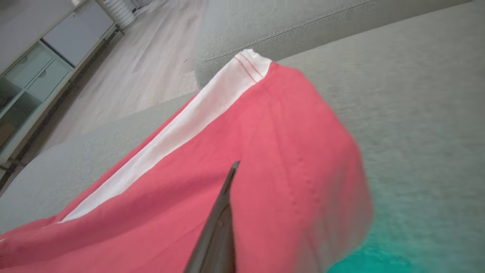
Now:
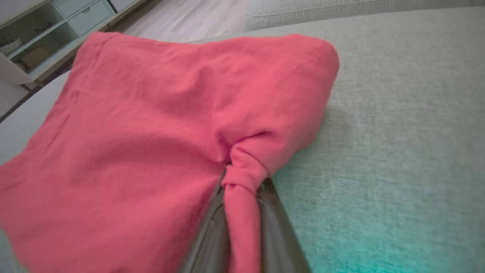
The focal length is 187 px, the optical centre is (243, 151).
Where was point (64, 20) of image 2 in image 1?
[23, 90]
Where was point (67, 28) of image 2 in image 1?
[27, 97]
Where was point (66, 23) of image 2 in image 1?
[25, 93]
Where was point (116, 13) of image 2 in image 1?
[75, 68]
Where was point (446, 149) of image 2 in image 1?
out of view
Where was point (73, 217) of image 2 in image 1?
out of view
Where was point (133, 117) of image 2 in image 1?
out of view
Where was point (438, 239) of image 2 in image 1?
out of view
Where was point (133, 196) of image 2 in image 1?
out of view
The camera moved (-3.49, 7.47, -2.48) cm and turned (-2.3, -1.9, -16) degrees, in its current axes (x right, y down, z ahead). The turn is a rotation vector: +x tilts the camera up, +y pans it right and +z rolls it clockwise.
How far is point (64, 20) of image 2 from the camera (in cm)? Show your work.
Match in image 1: (23, 90)
Lens distortion: too large to triangulate
Depth ~ 137.8 cm
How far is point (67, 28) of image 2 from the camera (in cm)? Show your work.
Match in image 1: (27, 97)
Lens distortion: too large to triangulate
Depth ~ 144.5 cm
